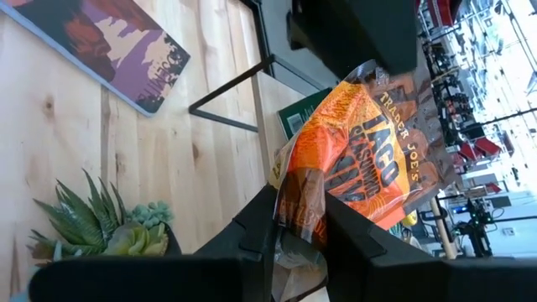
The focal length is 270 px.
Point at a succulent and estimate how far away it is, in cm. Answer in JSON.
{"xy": [152, 214], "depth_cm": 29.5}
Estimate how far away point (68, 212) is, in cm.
24.2
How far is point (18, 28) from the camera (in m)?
0.290
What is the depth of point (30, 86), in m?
0.283
